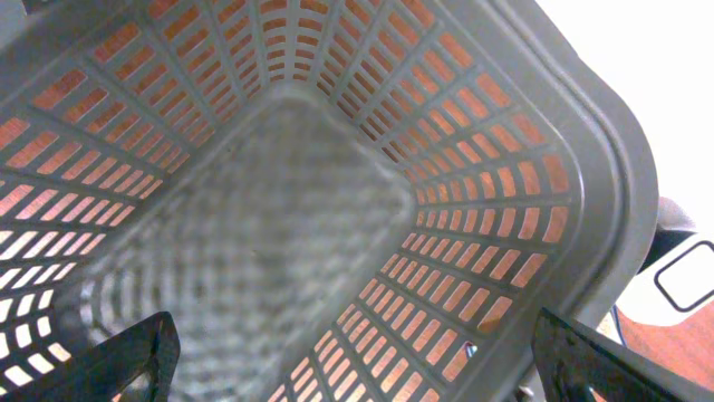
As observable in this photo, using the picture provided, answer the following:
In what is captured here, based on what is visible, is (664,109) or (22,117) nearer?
(22,117)

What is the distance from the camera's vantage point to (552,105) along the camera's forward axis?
20.5cm

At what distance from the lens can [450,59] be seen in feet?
0.77

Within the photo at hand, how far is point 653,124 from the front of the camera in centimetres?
43.1

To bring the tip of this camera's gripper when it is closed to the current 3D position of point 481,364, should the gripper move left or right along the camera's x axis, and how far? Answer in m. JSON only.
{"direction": "right", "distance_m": 0.070}

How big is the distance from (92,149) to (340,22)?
0.655 feet

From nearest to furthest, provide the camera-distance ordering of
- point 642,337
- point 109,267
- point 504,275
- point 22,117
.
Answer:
point 22,117
point 504,275
point 109,267
point 642,337

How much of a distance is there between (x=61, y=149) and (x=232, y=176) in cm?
18.4

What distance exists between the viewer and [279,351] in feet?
1.30

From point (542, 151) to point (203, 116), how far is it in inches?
11.09

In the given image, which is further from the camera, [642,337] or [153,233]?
[642,337]

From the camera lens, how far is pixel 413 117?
318mm

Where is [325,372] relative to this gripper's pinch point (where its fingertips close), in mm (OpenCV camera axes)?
(-30, 123, 238)

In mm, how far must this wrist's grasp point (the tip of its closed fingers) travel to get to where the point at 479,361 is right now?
144

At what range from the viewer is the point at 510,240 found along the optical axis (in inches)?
10.45

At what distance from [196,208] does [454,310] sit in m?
0.28

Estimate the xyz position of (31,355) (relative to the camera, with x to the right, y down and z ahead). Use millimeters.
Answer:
(-277, 130, 305)

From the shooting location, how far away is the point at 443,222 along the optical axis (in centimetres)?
36.3

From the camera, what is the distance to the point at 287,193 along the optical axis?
404 mm

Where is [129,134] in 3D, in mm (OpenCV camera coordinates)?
(-164, -48, 258)

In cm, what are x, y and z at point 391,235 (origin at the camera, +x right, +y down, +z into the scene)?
(3.8, 3.9, 42.5)

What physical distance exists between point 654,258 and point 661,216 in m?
0.08

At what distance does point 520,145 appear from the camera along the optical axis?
0.818ft

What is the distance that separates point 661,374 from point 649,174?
0.568 ft

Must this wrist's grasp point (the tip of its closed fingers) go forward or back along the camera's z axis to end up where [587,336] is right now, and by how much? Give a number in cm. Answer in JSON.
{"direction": "back", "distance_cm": 1.7}

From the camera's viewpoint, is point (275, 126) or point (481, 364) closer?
point (481, 364)

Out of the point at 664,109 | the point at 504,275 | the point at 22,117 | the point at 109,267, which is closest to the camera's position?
the point at 22,117
